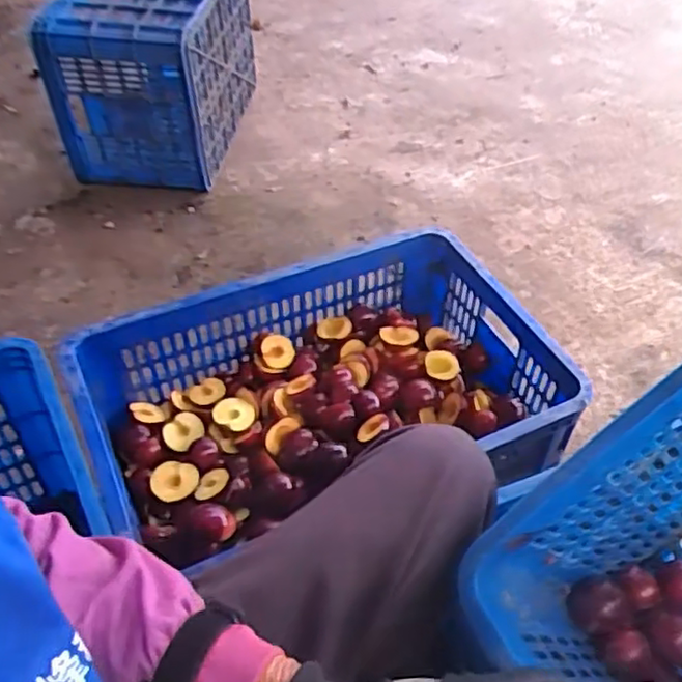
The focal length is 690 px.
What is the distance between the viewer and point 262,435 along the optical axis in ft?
2.88

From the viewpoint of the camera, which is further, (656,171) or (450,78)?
(450,78)

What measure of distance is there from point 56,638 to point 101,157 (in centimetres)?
142.2

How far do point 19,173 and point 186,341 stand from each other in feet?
3.41

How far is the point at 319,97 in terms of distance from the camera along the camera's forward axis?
6.428ft

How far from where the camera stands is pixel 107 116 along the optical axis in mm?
1501

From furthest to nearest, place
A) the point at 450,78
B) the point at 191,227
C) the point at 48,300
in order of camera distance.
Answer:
the point at 450,78
the point at 191,227
the point at 48,300

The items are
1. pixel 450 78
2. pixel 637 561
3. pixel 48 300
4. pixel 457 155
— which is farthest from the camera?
pixel 450 78

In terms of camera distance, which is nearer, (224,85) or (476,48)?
(224,85)

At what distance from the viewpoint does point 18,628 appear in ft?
1.04

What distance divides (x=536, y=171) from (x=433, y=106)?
0.42 m

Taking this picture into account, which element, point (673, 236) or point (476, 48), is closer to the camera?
point (673, 236)

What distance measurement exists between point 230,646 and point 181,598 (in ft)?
0.12

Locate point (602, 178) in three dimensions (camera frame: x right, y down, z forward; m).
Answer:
(0.631, -0.391, 1.618)

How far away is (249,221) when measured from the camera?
1527mm

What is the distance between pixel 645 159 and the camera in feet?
5.52

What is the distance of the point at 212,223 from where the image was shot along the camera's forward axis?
1.51 meters

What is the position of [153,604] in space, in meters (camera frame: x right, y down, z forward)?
(-0.096, 0.136, 0.362)

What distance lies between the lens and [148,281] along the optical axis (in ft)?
4.55

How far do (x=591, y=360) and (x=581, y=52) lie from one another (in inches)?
50.29

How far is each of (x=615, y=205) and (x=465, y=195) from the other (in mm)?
343

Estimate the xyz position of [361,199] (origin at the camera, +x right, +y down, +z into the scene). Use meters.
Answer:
(0.048, -0.328, 1.592)

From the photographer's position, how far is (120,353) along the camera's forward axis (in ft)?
2.94
